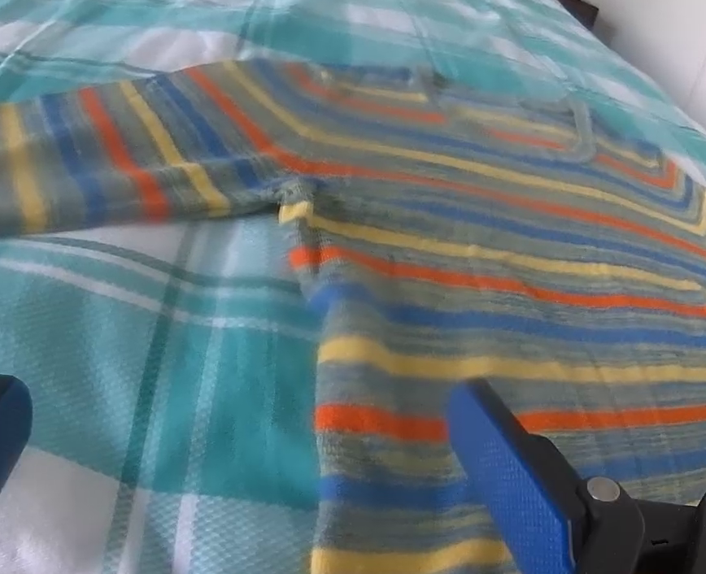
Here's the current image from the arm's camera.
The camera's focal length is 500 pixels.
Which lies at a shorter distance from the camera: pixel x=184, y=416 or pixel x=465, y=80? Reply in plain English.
Between pixel x=184, y=416 and pixel x=465, y=80, the one more in the foreground is pixel x=184, y=416.

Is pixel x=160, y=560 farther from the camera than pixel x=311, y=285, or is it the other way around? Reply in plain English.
As for pixel x=160, y=560 and pixel x=311, y=285, the farther away is pixel x=311, y=285.

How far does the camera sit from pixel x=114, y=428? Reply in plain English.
Looking through the camera, pixel x=114, y=428 is about 14.9 cm away.

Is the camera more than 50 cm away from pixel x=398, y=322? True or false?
false

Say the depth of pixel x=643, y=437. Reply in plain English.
The range from the camera to pixel x=643, y=437 is 20.6 cm.

